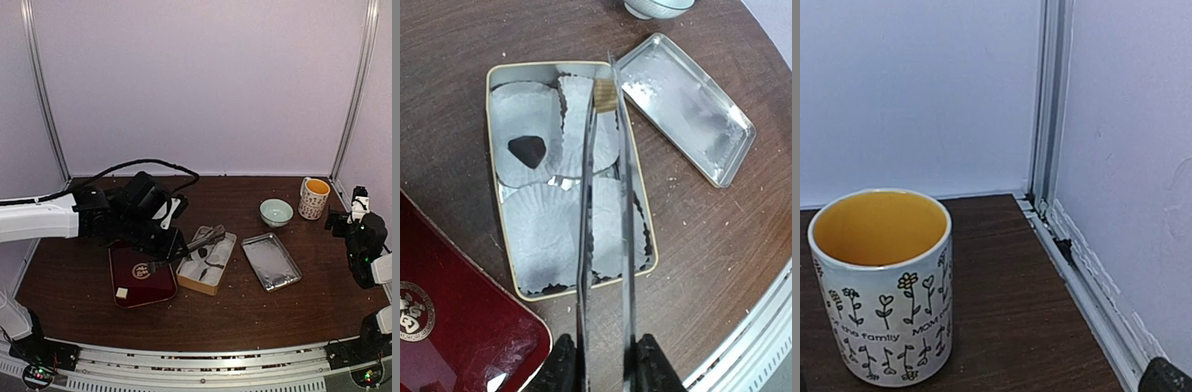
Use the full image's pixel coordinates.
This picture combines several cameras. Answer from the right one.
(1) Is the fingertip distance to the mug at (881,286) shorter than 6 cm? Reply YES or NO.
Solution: NO
